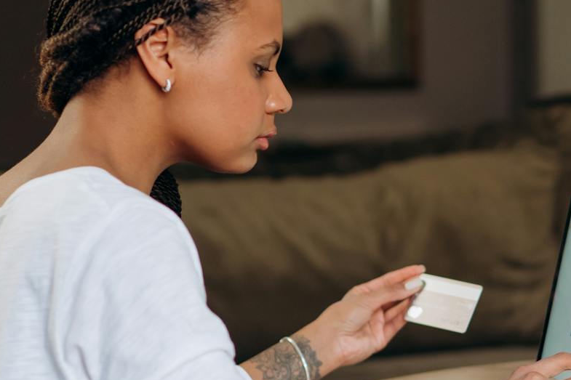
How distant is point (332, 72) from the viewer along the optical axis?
18.2ft

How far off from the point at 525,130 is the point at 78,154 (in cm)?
198

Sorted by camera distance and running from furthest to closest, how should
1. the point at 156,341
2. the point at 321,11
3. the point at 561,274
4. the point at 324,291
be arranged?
1. the point at 321,11
2. the point at 324,291
3. the point at 561,274
4. the point at 156,341

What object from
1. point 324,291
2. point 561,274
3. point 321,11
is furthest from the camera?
point 321,11

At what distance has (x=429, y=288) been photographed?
1463 mm

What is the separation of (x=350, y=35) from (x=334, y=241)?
9.72 feet

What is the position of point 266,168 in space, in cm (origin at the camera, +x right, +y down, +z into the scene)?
(-4, -5, 285)

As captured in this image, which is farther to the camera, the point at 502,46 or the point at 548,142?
the point at 502,46

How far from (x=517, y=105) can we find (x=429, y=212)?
10.2 feet

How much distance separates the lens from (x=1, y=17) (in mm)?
3808

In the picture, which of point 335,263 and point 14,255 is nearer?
point 14,255

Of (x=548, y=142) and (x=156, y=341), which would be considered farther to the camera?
(x=548, y=142)

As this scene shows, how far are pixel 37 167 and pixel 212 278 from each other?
1.52 m

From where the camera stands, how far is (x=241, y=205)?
2721 mm

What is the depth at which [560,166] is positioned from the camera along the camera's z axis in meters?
2.93

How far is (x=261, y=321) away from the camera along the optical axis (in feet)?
8.67

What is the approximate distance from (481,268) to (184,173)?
67cm

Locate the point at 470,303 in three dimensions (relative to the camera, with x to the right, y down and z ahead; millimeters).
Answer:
(199, 122, 1386)

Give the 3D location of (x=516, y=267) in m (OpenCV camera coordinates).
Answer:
(0.50, 0.17, 2.80)

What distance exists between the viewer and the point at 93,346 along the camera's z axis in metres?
0.98

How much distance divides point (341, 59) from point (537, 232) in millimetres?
2841

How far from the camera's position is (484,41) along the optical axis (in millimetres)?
5767

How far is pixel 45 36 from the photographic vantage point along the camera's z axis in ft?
4.04
